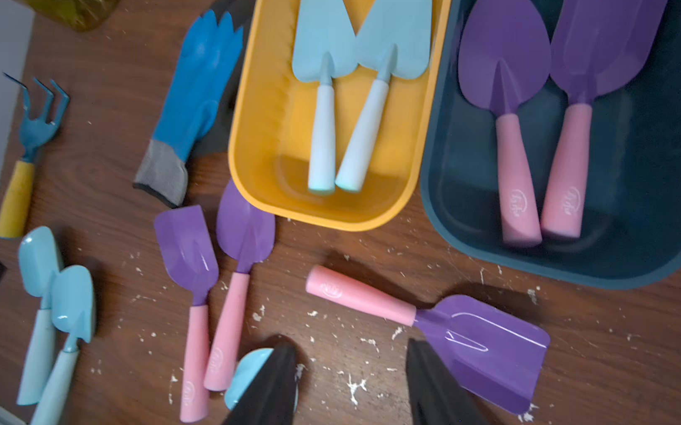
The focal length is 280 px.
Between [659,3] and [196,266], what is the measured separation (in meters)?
0.46

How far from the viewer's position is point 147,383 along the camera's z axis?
33.5cm

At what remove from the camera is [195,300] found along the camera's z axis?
31.8 centimetres

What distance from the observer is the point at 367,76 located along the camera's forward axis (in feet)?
0.93

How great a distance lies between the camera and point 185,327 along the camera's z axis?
0.33 metres

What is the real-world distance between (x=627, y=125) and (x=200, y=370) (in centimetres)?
43.8

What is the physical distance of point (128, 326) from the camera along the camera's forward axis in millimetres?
348

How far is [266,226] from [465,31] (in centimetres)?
25.7

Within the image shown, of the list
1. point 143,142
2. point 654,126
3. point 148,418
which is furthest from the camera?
point 143,142

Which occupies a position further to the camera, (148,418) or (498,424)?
(148,418)

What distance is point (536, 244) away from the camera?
0.22 m

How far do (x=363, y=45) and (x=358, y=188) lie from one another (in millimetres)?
134

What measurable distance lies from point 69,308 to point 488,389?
1.597 ft

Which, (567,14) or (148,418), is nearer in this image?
(567,14)

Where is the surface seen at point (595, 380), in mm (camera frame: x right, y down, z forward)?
(205, 125, 232)

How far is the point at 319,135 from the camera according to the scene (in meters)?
0.26

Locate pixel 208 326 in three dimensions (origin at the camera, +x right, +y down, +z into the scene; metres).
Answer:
(-0.146, 0.116, 0.314)

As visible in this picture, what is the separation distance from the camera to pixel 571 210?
21.2 cm

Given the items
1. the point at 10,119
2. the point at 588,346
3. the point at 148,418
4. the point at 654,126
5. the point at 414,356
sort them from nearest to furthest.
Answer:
the point at 414,356 < the point at 654,126 < the point at 588,346 < the point at 148,418 < the point at 10,119

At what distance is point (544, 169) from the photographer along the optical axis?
24.1 cm

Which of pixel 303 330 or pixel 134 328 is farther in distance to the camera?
pixel 134 328

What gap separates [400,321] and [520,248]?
11.5 cm

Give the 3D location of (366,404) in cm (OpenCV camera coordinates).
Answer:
(2.4, 16.9, 27.4)
